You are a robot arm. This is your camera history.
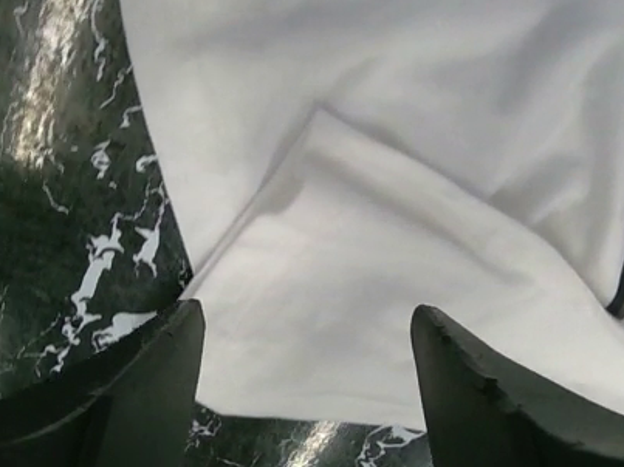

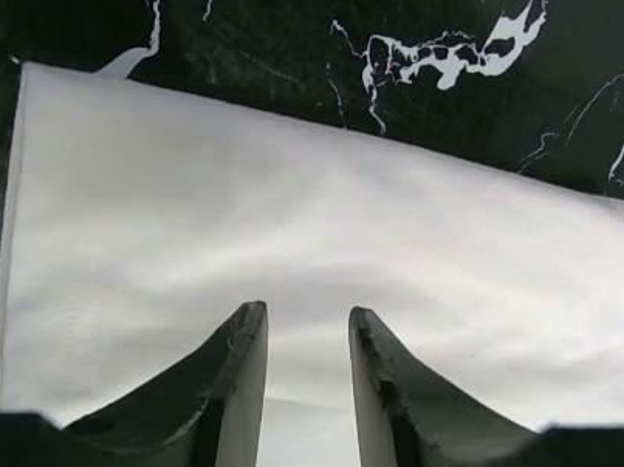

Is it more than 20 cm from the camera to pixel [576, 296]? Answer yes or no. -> yes
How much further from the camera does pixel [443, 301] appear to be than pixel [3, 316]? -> about 6.1 cm
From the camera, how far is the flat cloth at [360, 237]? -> about 19.5 cm
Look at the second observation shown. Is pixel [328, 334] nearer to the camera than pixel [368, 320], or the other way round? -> pixel [368, 320]
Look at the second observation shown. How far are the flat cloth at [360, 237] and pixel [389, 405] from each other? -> about 11.2 cm
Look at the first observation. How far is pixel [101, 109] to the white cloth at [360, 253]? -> about 10.8 cm
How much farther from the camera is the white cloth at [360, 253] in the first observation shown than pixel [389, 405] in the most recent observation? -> 15.2 cm
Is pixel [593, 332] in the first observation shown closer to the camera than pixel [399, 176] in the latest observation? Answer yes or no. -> no
